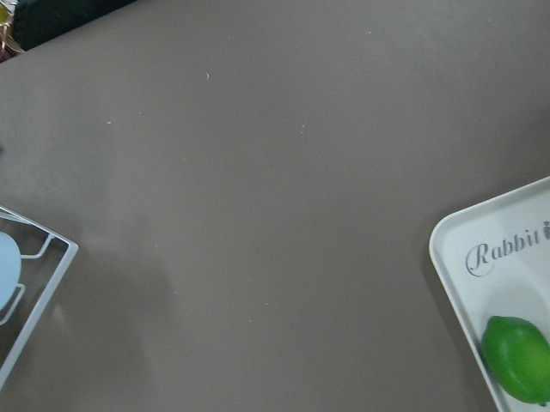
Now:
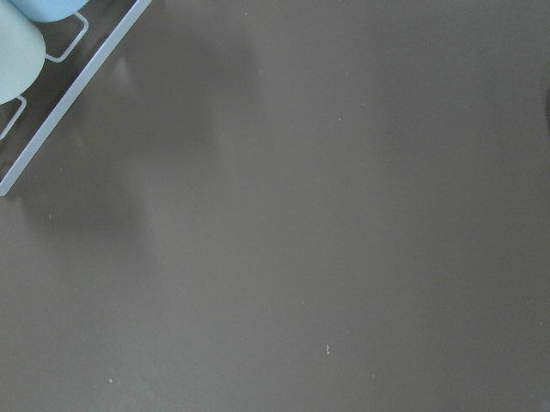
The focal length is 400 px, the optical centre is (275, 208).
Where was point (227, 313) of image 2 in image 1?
out of view
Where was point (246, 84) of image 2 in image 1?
[166, 308]
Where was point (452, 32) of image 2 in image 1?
[327, 226]
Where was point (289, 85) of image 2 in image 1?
[202, 300]
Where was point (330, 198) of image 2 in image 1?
[258, 397]
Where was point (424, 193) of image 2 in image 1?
[338, 374]
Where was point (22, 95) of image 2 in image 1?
out of view
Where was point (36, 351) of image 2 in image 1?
out of view
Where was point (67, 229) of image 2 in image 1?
out of view
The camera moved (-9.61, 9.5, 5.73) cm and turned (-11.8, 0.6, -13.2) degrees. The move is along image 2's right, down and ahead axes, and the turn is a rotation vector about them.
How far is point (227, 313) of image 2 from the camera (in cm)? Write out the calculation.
Same point in image 1: out of view, so can't triangulate
Estimated depth ≈ 33.7 cm
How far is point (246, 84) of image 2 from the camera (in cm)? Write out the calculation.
Same point in image 1: (166, 308)
Lens distortion: small
Without the rotation = (166, 308) rotated by (11.8, -0.6, 13.2) degrees = (154, 197)
Disparity in y = 197 - 84 = 113 px
Pixels from centre = 197 - 208 = -11 px
Depth = (focal length * move down - pixels from centre * move ahead) / disparity = (400 * 9.5 - (-11) * 5.73) / 113 = (3800 - (-63.03)) / 113 = 3863.03 / 113 = 34.2 cm
